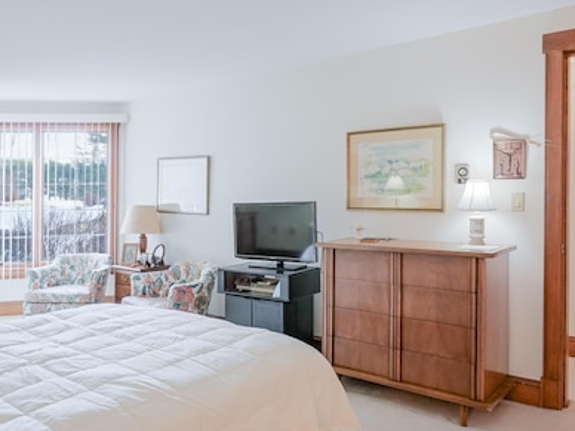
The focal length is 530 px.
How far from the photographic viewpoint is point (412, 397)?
12.0 ft

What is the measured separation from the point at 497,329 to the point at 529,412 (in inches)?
22.2

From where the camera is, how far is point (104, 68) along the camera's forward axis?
4.57m

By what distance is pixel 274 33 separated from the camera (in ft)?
12.3

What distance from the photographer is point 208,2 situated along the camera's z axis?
308 cm

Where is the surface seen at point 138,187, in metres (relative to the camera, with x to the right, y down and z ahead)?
(-1.77, -0.33, 6.11)

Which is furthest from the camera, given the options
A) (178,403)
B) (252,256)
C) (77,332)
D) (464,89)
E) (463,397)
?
(252,256)

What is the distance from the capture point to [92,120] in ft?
19.8

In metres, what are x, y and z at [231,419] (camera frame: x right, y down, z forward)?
(-0.20, 0.72, 1.85)

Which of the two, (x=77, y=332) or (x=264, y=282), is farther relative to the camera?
(x=264, y=282)

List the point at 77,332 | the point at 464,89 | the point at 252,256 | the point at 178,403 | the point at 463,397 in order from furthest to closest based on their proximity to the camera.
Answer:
the point at 252,256
the point at 464,89
the point at 463,397
the point at 77,332
the point at 178,403

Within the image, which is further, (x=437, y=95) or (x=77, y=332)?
(x=437, y=95)

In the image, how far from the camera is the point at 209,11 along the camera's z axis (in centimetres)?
324

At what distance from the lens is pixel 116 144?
20.3ft

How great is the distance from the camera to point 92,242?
6152mm

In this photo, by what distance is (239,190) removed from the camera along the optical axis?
16.8 ft

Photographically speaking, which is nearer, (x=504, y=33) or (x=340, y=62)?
(x=504, y=33)

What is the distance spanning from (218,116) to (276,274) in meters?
1.96

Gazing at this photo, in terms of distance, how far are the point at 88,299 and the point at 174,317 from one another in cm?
254

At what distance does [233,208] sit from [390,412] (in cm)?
232

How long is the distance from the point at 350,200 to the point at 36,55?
2.79 metres

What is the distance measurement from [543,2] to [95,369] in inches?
128

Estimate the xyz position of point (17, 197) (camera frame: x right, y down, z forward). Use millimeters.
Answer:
(-3123, -205, 5797)
